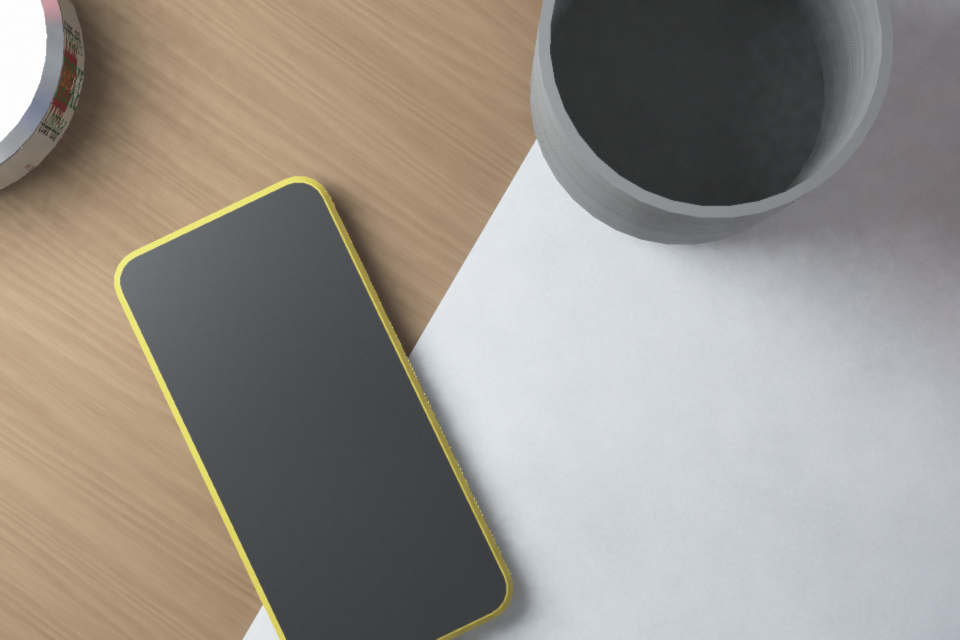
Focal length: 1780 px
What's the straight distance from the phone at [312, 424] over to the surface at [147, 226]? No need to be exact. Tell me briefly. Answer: Just about 8 cm.
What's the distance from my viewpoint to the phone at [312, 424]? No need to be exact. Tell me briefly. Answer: Around 52 cm.
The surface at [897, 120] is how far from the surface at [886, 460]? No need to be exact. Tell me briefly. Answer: I get 10 cm.
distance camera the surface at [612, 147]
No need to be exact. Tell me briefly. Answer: 53 cm from the camera.
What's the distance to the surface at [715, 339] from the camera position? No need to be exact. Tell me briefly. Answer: The surface at [715, 339] sits about 53 cm away.
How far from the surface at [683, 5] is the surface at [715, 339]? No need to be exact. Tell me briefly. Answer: Best guess: 10 cm.
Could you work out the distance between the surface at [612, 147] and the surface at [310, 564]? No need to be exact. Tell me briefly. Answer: They're about 15 cm apart.
